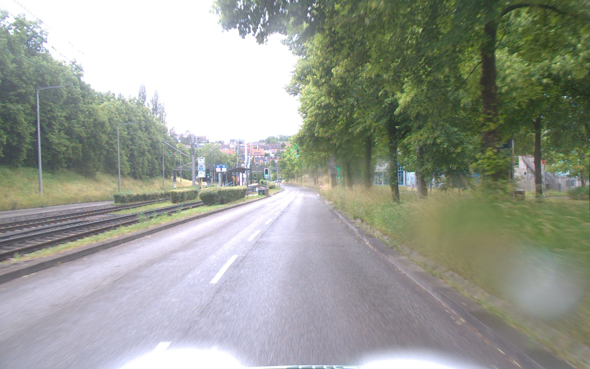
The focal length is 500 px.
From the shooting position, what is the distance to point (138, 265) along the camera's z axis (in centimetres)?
977

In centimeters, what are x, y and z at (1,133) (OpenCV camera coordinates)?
(-2855, -440, 4754)

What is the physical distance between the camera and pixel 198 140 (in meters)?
56.4

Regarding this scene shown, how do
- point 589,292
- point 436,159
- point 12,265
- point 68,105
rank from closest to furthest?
1. point 589,292
2. point 12,265
3. point 436,159
4. point 68,105

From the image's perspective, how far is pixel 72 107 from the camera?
65.2 m

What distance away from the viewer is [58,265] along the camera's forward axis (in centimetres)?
943

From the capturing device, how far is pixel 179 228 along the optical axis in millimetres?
18186

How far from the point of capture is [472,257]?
22.7ft

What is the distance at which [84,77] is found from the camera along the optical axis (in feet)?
231

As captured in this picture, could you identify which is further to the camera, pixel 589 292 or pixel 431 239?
pixel 431 239

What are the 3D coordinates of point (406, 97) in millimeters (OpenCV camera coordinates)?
(3132, -2340, 14600)

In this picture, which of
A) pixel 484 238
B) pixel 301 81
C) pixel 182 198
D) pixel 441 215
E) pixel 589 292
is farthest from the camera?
pixel 182 198

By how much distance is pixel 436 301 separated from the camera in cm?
668

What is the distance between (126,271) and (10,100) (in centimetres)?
4948

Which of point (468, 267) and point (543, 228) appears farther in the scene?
point (468, 267)

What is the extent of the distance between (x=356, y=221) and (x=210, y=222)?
245 inches

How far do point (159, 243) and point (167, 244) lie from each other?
1.44 feet

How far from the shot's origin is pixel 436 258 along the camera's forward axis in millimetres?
8570

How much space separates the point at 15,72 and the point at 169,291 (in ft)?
162

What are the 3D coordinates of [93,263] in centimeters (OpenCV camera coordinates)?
(-414, 157, 995)

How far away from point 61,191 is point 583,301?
58097mm

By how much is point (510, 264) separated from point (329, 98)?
1498cm

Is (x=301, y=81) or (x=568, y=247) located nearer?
(x=568, y=247)
